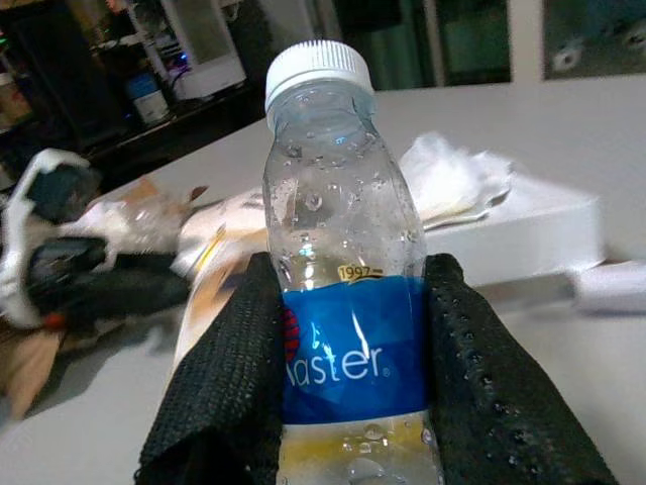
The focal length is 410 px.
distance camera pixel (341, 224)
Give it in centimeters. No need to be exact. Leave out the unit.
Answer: 9
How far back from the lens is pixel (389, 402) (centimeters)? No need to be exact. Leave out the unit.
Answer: 7
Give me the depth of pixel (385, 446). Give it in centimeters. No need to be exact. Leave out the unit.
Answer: 7
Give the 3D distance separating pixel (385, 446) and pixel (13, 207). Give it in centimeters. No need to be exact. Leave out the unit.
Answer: 26
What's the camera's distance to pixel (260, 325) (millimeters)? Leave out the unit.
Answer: 70
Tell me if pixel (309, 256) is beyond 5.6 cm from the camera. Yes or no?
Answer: yes
